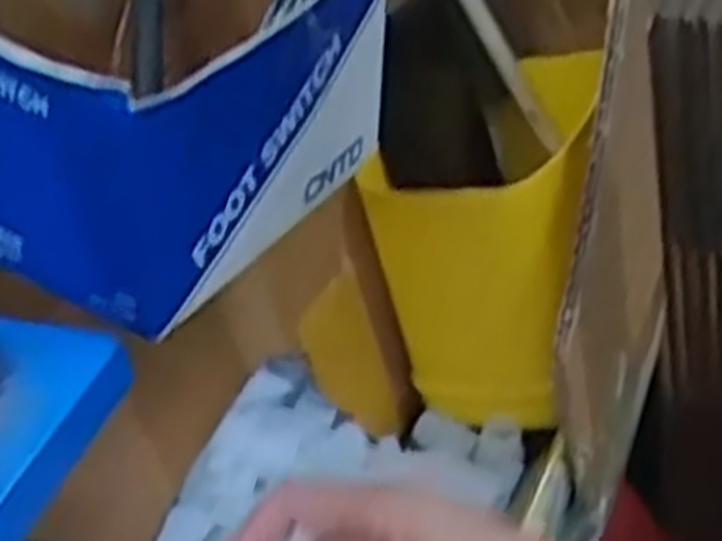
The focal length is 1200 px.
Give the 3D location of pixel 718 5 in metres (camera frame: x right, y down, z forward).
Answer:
(0.420, -0.310, 1.426)

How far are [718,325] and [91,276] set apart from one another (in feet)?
2.545

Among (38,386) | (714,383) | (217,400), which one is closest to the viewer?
(38,386)

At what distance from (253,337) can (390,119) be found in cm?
13.5

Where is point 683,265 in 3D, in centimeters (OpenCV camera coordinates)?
(25.3, -0.3, 93.1)

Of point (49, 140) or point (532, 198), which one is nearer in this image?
point (49, 140)

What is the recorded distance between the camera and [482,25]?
0.588 m

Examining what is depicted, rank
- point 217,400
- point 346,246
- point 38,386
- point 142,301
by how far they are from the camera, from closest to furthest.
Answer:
point 38,386, point 142,301, point 217,400, point 346,246

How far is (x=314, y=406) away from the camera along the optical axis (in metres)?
0.523

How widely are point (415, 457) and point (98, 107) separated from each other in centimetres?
30.3

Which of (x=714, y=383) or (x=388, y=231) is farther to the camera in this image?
(x=714, y=383)

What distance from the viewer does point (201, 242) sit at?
322 millimetres

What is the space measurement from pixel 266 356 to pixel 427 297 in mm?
86

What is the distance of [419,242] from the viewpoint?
20.55 inches

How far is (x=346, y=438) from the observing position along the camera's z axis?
535 millimetres

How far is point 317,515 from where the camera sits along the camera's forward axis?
399 millimetres

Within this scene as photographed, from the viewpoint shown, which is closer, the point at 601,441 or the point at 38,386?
the point at 38,386

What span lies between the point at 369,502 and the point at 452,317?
159 millimetres

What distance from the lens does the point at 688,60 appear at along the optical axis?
0.794 m

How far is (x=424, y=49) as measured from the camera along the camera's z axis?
593 millimetres

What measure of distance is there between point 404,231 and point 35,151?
0.240m

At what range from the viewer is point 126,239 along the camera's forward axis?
0.307m

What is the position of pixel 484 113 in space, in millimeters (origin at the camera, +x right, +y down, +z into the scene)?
(62, -78, 612)
